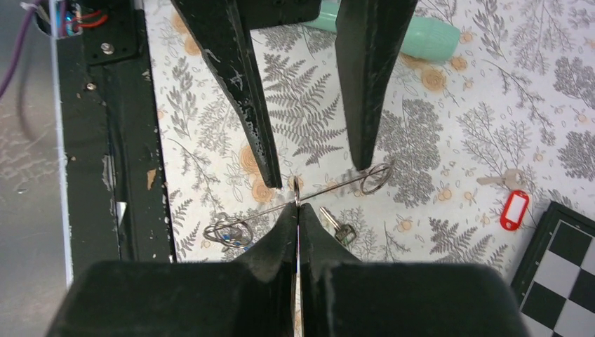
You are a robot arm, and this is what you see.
<question>If this photo were cropped to just its right half, would most of the red-tagged key at (517, 203) survive the crop?</question>
<answer>yes</answer>
<question>If y coordinates were measured upward from the bottom edge of the photo, which of the mint-green tube at (430, 41) or the red-tagged key at (517, 203) would have the larger y?</question>
<answer>the mint-green tube</answer>
<question>Is the left half of the image free of the mint-green tube at (430, 41)?</question>
<answer>yes</answer>
